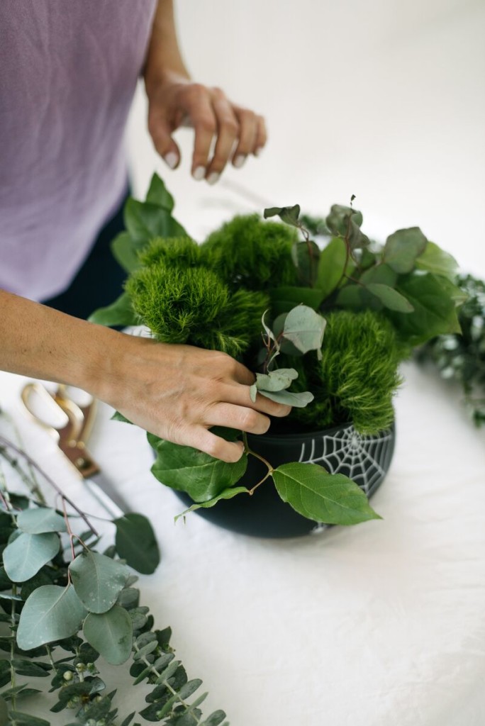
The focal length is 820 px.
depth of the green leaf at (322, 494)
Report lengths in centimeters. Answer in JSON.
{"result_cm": 64}

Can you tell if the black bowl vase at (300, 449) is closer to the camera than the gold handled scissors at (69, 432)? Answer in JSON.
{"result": true}

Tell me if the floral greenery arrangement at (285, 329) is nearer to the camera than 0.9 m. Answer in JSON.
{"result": true}

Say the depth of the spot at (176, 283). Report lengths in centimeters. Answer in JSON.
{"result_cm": 67}

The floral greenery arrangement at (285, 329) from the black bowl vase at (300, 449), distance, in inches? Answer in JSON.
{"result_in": 4}

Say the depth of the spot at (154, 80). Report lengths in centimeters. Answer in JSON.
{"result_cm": 99}

